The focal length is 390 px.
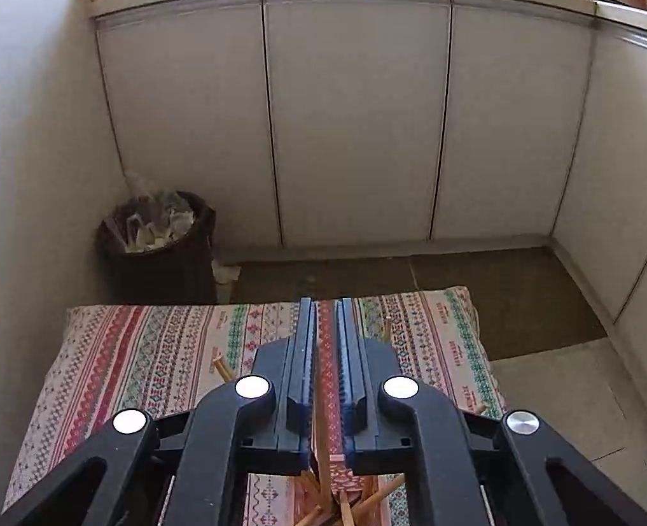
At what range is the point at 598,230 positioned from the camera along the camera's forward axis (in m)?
0.815

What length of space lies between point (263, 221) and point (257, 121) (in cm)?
26.9

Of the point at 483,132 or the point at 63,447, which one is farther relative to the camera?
the point at 483,132

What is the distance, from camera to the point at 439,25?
0.694m

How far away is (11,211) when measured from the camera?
491 mm

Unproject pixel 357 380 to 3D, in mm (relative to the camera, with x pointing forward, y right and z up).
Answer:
(88, 8, -27)

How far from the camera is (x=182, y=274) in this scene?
2.570 feet

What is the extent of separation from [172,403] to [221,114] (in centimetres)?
62.9

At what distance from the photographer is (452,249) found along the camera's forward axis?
1086 mm

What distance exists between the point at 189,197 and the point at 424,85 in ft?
1.952

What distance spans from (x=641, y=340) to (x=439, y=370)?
602 millimetres

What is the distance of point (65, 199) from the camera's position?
0.649 metres

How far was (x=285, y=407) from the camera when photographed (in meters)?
0.080

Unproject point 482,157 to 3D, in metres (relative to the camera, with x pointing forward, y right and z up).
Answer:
(0.893, 0.396, 0.254)

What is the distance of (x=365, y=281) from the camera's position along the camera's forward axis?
1.054 meters

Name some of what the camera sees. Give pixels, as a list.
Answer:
- chopstick (322,442)

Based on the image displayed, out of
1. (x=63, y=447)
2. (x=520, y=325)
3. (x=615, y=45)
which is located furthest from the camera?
(x=520, y=325)
